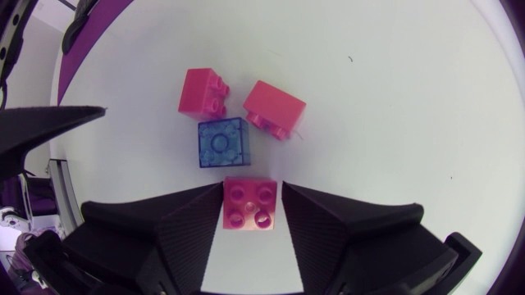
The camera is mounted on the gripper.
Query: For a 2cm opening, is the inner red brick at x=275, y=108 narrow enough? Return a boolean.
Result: False
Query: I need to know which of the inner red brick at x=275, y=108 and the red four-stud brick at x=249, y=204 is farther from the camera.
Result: the red four-stud brick
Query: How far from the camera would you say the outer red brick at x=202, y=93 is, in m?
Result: About 0.112m from the camera.
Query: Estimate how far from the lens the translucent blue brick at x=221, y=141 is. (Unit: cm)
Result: 11.8cm from the camera.
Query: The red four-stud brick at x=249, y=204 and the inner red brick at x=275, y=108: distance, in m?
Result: Around 0.071m, point to point.
